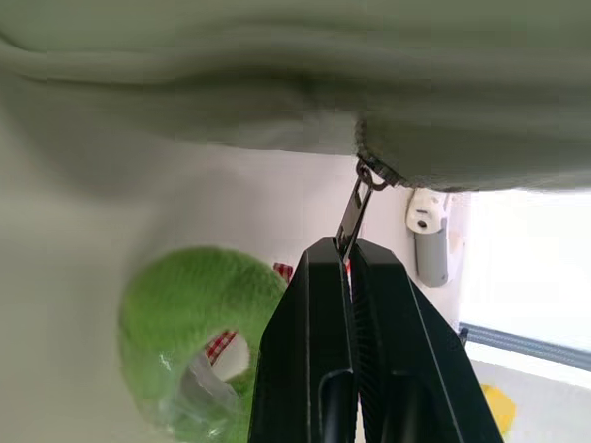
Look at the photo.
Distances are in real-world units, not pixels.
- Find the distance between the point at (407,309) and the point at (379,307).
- Around 0.005 metres
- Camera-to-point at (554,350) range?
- Around 0.807 metres
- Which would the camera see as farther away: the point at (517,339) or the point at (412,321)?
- The point at (517,339)
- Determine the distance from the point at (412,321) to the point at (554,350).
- Around 0.940 metres
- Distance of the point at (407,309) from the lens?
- Around 0.067 metres
